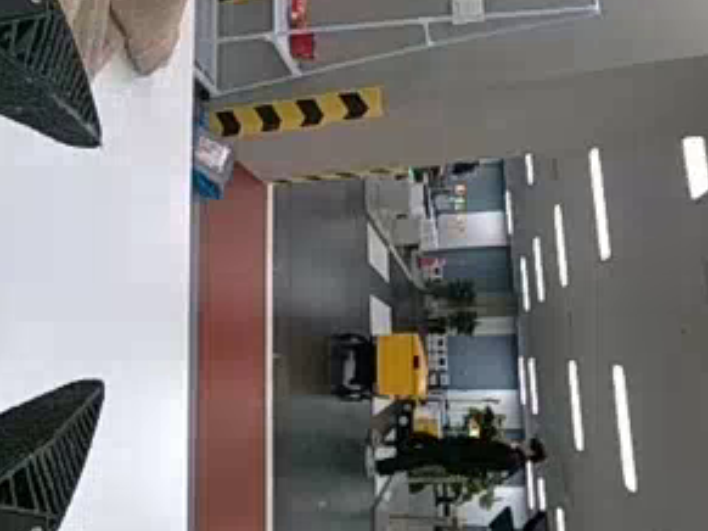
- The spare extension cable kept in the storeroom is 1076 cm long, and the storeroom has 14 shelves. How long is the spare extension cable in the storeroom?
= 1076 cm
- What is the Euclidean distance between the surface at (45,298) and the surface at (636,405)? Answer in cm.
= 602
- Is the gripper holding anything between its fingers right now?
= No, nothing between them
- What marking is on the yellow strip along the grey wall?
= Black chevron arrows
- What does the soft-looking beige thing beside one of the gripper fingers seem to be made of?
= It seems to be made of fabric.
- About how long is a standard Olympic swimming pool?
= A standard Olympic swimming pool is 50 metres long.
